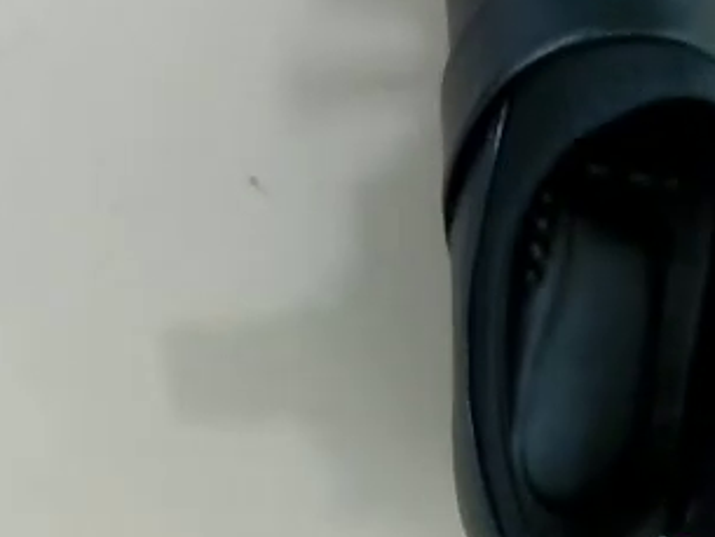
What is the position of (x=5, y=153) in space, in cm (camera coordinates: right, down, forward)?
(-10.6, -3.7, 24.1)

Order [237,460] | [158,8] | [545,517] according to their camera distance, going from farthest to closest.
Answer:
1. [237,460]
2. [158,8]
3. [545,517]

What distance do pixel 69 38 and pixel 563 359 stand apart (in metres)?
0.166

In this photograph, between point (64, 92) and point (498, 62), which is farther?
point (64, 92)

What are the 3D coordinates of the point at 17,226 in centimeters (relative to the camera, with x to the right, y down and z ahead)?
(-10.3, -1.5, 24.5)

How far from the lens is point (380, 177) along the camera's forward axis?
0.231m

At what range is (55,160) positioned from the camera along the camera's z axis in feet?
0.789

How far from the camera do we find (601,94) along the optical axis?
0.429 feet

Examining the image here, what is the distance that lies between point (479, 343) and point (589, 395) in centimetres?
3.1

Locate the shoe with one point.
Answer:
[622,151]

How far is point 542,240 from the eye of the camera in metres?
0.156

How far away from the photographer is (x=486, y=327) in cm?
14.7

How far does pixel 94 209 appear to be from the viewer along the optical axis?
0.794ft

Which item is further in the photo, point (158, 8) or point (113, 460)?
point (113, 460)

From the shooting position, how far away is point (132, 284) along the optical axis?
9.65 inches

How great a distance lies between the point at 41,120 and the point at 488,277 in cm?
15.6

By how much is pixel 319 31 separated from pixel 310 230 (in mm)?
55

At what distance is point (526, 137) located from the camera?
0.452 ft
